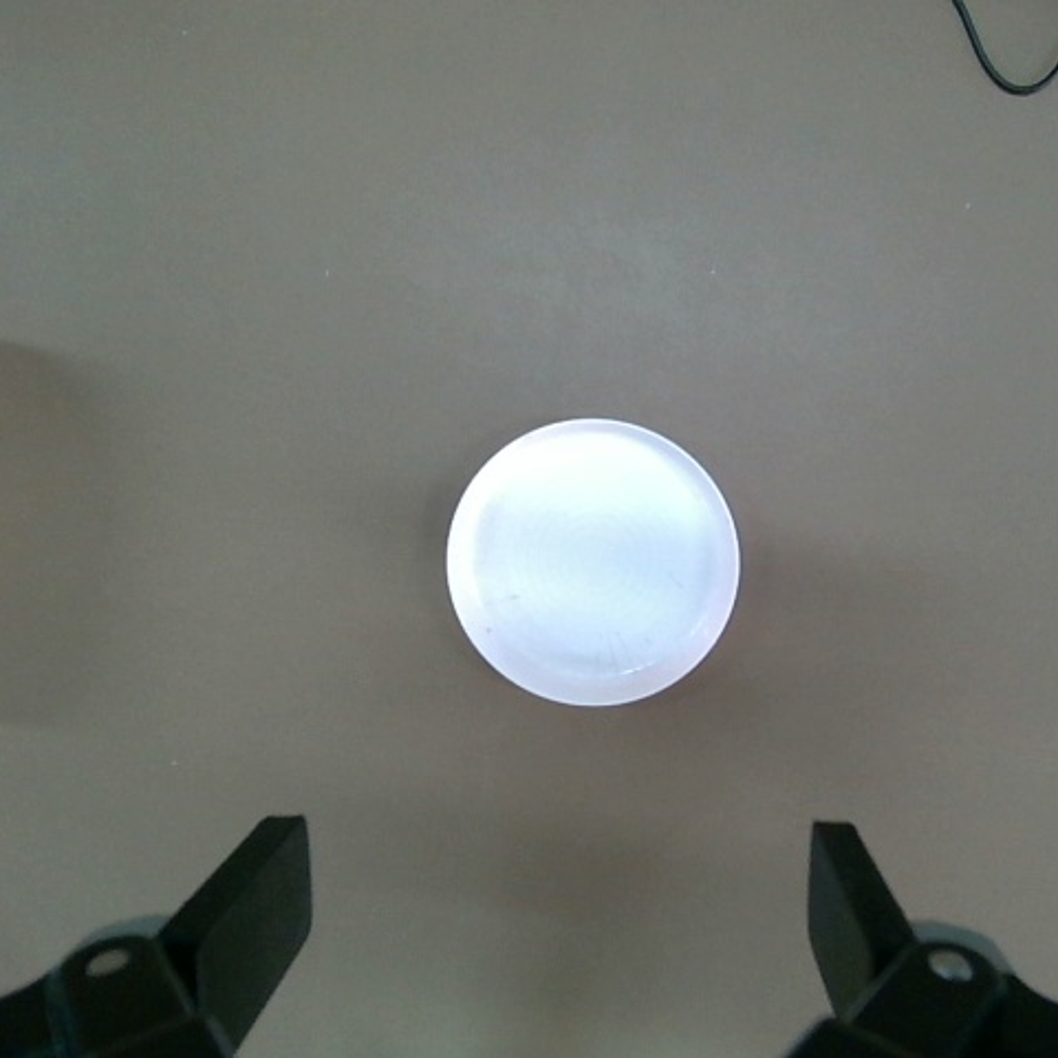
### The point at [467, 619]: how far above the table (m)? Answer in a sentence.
Its height is 0.016 metres.

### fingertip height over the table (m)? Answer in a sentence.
The tips are 0.397 metres up.

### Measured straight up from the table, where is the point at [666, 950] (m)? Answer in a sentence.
It's 0.000 metres up.

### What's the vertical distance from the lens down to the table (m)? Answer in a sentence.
The camera is at 0.549 metres.

